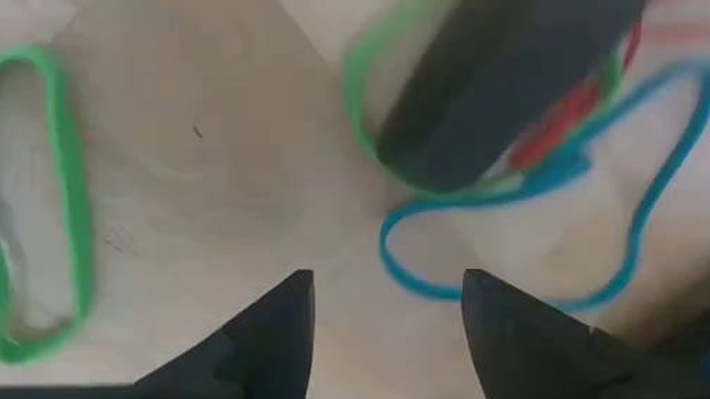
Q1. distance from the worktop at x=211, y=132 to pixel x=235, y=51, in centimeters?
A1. 1.8

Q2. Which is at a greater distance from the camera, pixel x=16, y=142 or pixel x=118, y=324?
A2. pixel x=118, y=324

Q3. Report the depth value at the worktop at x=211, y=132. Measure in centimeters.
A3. 10.3

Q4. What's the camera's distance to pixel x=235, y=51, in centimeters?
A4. 9.6

